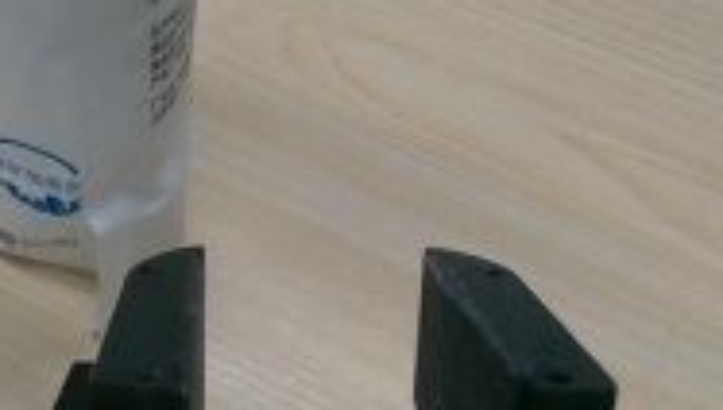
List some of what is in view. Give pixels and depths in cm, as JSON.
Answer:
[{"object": "pouch", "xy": [25, 13], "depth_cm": 10.7}]

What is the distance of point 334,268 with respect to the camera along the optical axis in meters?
0.190

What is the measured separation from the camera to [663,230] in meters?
0.225

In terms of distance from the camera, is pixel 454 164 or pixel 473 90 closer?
pixel 454 164

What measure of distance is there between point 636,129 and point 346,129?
8.5 centimetres

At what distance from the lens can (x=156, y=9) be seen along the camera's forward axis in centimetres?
11.7

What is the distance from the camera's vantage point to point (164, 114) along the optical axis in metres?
0.134

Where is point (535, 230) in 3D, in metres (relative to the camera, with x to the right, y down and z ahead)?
(0.042, 0.006, 0.214)

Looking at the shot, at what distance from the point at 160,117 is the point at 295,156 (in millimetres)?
80

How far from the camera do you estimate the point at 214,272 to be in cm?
18.1

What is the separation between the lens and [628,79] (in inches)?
10.48

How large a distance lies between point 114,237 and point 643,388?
4.67 inches

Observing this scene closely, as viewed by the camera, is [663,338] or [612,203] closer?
[663,338]

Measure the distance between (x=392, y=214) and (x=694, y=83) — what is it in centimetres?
12.0

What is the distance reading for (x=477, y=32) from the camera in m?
0.266

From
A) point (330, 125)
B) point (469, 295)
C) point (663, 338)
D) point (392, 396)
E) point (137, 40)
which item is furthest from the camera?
point (330, 125)

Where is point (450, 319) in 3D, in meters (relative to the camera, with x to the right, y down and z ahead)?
(0.009, 0.013, 0.093)

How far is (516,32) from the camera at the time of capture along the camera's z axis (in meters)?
0.270
